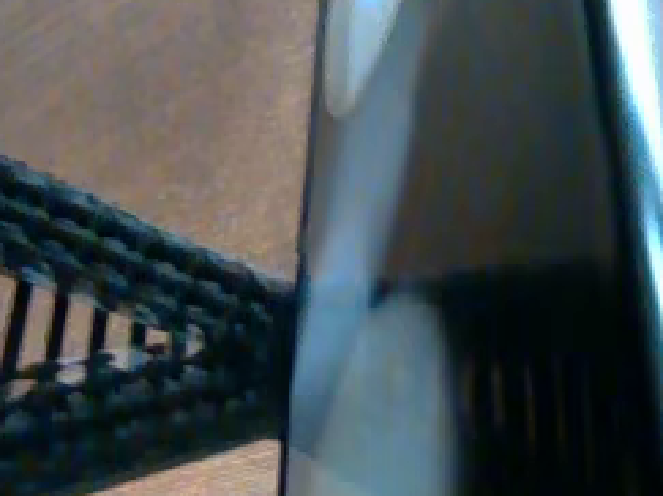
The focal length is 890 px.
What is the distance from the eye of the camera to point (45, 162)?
0.395m

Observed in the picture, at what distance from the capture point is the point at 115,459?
0.302ft

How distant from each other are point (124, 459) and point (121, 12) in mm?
316

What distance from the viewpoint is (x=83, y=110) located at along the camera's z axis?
1.260 ft

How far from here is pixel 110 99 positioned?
375mm

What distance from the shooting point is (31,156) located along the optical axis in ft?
1.313

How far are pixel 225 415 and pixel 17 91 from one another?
1.152 feet

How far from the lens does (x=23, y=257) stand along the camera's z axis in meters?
0.103

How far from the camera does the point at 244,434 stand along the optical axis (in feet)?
0.320

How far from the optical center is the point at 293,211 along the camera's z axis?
314 millimetres

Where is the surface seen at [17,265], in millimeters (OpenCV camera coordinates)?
(-36, 2, 102)

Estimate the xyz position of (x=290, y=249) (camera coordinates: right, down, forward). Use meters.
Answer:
(-0.014, 0.001, 0.313)

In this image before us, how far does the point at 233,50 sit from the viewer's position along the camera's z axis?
0.340 metres

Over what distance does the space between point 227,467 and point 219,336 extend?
0.749 feet

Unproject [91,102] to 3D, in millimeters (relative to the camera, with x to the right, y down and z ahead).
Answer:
(-101, -61, 381)
